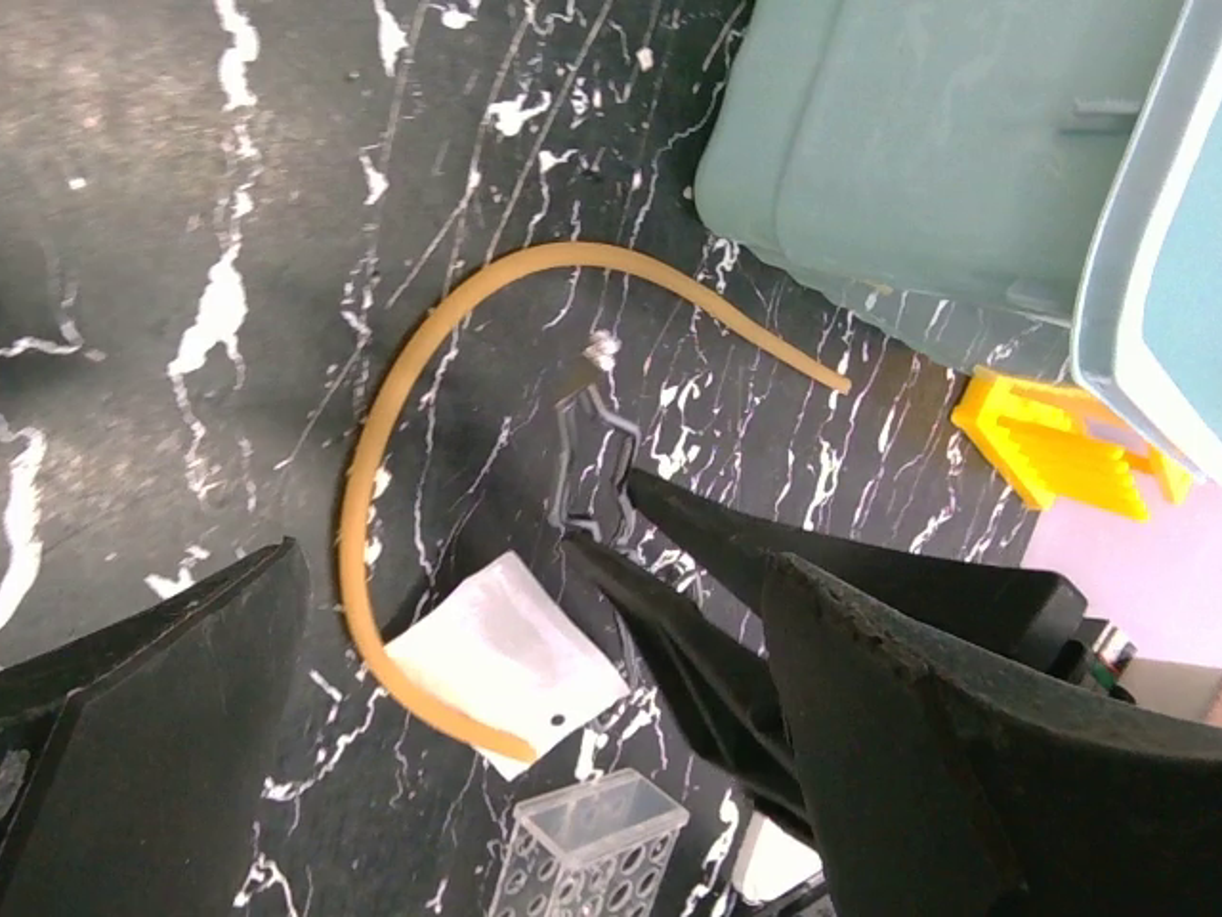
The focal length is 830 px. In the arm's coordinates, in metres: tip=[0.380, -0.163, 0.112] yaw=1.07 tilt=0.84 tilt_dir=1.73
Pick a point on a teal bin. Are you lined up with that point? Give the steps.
Teal bin: pixel (1070, 167)
Spot straight below the gripper: (288, 426)
Offset right in the picture ~ 0.137 m
Offset up in the picture ~ 0.065 m
Picture right, in the arm's axes = (cos(yaw), sin(yaw)) = (cos(1.07), sin(1.07)) = (0.480, 0.877)
Picture up, in the arm's axes = (-sin(yaw), cos(yaw)) = (-0.877, 0.480)
Move = offset right * picture right + offset up * picture up = 0.137 * (0.480, 0.877) + 0.065 * (-0.877, 0.480) = (0.009, 0.151) m
Target = tip + move = (0.380, -0.163) + (0.009, 0.151) = (0.389, -0.012) m
Length of the move = sqrt(0.009**2 + 0.151**2) = 0.151 m
Lined up (within 0.02 m)? 0.151 >= 0.02, so no
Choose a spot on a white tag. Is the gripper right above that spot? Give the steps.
White tag: pixel (497, 650)
Spot straight below the gripper: (288, 426)
Offset right in the picture ~ 0.064 m
Offset up in the picture ~ -0.097 m
Picture right, in the arm's axes = (cos(yaw), sin(yaw)) = (cos(1.07), sin(1.07)) = (0.480, 0.877)
Picture up, in the arm's axes = (-sin(yaw), cos(yaw)) = (-0.877, 0.480)
Move = offset right * picture right + offset up * picture up = 0.064 * (0.480, 0.877) + (-0.097) * (-0.877, 0.480) = (0.116, 0.010) m
Target = tip + move = (0.380, -0.163) + (0.116, 0.010) = (0.496, -0.153) m
Length of the move = sqrt(0.116**2 + 0.010**2) = 0.116 m
Lined up (within 0.02 m)? 0.116 >= 0.02, so no
